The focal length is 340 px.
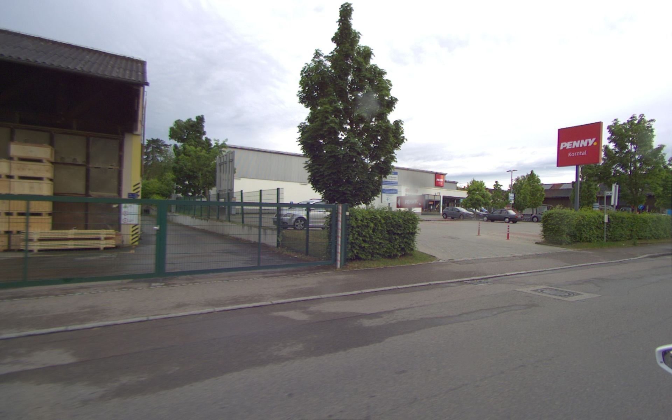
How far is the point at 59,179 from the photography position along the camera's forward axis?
1267cm

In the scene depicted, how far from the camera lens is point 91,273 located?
6.74m

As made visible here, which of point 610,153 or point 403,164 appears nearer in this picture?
point 610,153

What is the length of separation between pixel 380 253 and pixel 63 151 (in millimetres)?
12102

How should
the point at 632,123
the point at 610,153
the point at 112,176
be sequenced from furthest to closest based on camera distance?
the point at 610,153
the point at 632,123
the point at 112,176

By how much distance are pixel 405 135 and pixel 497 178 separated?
3340cm

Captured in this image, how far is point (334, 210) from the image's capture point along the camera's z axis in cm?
1029

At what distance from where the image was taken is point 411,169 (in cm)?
5855

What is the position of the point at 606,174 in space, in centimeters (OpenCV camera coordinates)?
(1715, -232, 2206)

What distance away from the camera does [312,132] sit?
12.6 m

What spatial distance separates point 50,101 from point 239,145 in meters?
31.2

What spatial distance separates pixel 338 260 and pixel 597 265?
27.5 feet

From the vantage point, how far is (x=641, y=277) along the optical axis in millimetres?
8846

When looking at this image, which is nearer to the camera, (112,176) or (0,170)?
(0,170)

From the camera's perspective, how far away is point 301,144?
537 inches

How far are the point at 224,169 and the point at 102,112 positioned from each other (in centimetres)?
939

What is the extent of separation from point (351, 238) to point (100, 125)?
1069 cm

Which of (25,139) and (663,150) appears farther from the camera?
(663,150)

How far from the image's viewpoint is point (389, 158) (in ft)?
43.2

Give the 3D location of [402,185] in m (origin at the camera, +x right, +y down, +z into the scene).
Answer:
(9.34, -3.79, 50.60)

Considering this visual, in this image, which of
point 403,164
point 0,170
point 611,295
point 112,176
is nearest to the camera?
point 611,295

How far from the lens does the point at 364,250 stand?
10.9 metres

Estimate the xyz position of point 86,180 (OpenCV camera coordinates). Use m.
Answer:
(-9.60, -1.19, 13.13)
